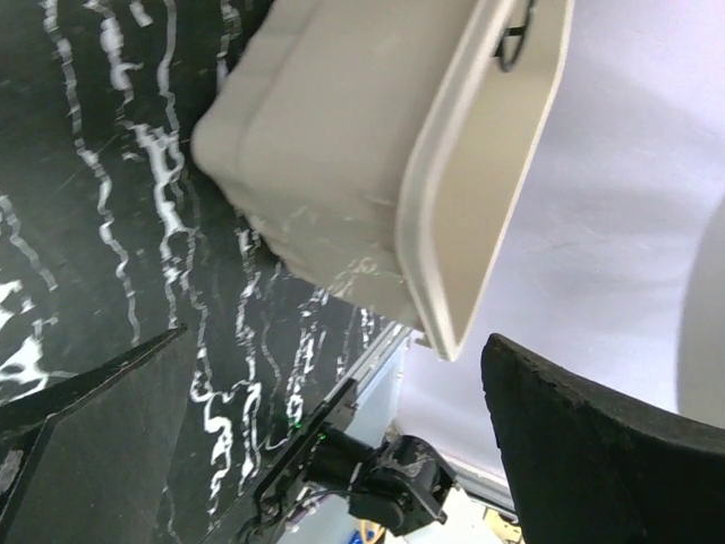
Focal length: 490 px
Tell which is farther away: the spot at pixel column 415, row 127 or the spot at pixel column 305, row 439.
spot at pixel column 305, row 439
What's the z-distance of the spot at pixel column 443, row 245 from the camera in centimetres? Roughly is fine. Just the number.
39
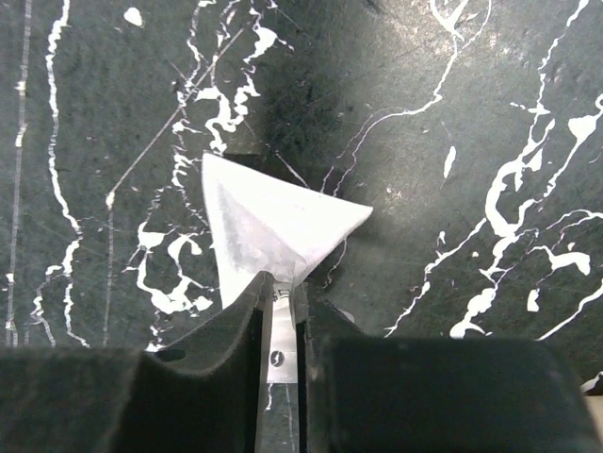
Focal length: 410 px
Tell which is farther away: the spot at pixel column 135, row 54 or the spot at pixel column 416, row 309.
spot at pixel column 416, row 309
What's the z-distance of the spot at pixel column 25, row 137 from the camera in centimetres? Roughly is fine. Just the number.
13
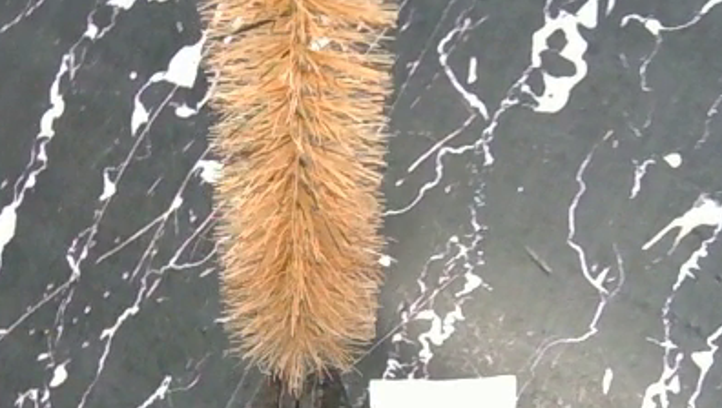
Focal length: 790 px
Tell which is farther away: the spot at pixel column 26, row 15 or the spot at pixel column 305, row 192.
spot at pixel column 26, row 15
What's the z-distance of the spot at pixel column 150, row 326 from the camera in centimetres? Roughly is fine. Just the number.
33
